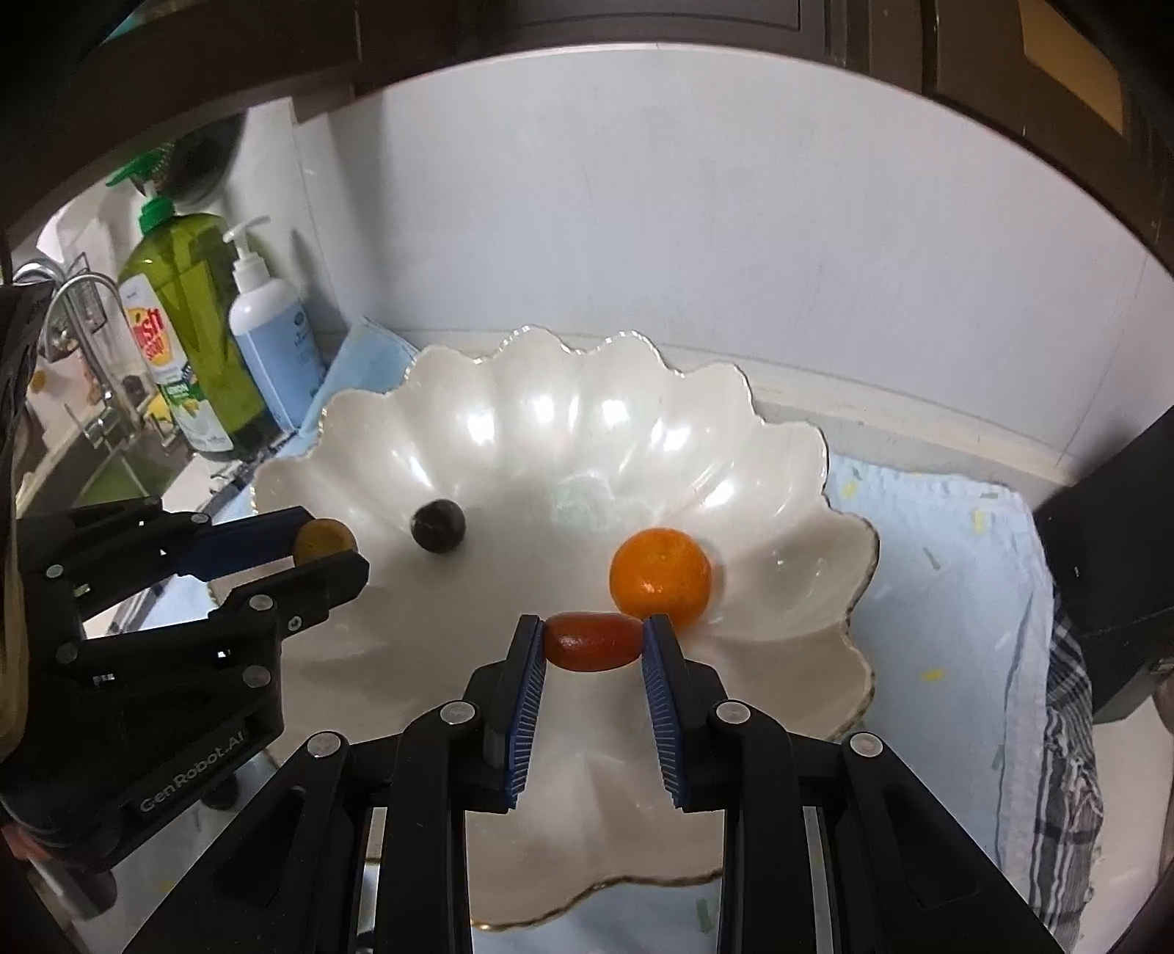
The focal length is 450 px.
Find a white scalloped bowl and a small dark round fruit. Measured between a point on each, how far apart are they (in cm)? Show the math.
White scalloped bowl: pixel (777, 470), depth ≈ 19.9 cm
Small dark round fruit: pixel (437, 525), depth ≈ 21.6 cm
Offset in the image plane ≈ 16.5 cm
Depth offset = 21.6 − 19.9 = 1.7 cm
Total distance = √(offset in the image plane² + depth offset²) = √(16.5² + 1.7²) = 16.6 cm
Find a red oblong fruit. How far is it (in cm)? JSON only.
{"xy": [593, 641], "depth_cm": 11.0}
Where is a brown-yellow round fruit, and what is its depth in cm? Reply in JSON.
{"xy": [324, 539], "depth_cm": 13.8}
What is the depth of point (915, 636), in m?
0.183
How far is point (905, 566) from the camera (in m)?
0.208
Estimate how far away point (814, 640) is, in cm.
14.5
